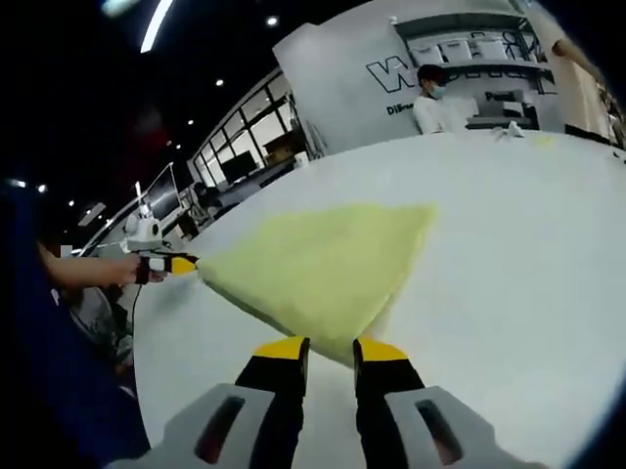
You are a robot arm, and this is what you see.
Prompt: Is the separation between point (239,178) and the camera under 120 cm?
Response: no

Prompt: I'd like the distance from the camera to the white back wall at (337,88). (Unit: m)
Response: 2.147 m

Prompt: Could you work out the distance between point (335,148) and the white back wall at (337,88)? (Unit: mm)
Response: 878 mm

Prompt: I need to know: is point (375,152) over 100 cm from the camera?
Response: no

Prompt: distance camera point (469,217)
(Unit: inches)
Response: 7.9 in

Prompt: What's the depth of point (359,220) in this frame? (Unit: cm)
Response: 29.5 cm

